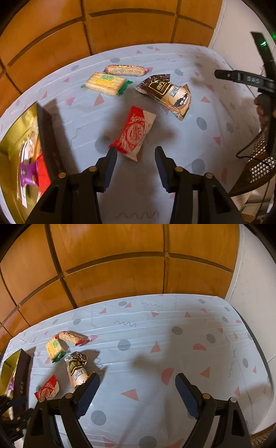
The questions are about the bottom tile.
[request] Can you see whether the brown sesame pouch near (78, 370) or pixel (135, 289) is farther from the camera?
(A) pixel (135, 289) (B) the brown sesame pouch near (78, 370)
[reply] (A) pixel (135, 289)
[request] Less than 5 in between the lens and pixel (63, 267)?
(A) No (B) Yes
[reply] (A) No
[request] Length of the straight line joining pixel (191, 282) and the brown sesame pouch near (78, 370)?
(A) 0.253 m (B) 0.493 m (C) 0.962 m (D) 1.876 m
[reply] (B) 0.493 m
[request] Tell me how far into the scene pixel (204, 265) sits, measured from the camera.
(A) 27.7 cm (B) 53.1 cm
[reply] (A) 27.7 cm
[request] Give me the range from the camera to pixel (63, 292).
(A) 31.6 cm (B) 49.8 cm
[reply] (A) 31.6 cm
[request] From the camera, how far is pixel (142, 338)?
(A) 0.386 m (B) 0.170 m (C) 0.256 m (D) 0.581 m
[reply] (C) 0.256 m
